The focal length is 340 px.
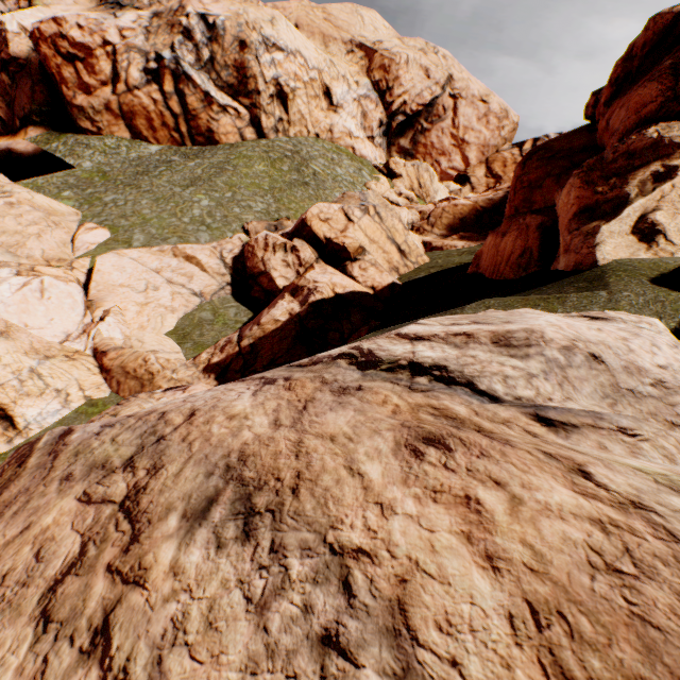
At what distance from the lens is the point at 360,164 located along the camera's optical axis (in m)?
48.8

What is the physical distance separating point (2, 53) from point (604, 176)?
66.3 meters

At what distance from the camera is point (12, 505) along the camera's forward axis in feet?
6.25

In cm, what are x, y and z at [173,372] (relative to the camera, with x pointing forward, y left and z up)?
(1784, 873, -170)

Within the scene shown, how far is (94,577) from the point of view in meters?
1.27

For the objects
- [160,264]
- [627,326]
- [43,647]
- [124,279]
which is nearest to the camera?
[43,647]

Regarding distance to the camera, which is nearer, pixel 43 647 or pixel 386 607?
pixel 386 607

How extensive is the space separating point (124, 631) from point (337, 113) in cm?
6121

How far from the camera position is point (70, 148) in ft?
128

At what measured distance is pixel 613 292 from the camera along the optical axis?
543cm

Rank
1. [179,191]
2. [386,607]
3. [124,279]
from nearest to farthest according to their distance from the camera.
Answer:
1. [386,607]
2. [124,279]
3. [179,191]

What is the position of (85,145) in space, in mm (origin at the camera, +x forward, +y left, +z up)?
(39156, 29306, 22454)

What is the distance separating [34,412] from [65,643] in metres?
19.4

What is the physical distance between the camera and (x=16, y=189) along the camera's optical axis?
26.7m

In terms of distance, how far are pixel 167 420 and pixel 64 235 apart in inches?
1248

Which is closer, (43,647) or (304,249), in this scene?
(43,647)

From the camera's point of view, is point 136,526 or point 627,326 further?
point 627,326

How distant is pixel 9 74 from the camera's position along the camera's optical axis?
42.4 m

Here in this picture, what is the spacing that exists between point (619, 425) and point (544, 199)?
15.1 meters

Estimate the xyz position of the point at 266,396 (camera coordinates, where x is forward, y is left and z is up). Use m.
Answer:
(2.87, 0.62, -0.48)

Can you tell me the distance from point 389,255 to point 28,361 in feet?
74.8

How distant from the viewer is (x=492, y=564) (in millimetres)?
1016

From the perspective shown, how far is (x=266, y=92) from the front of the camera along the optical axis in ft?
139
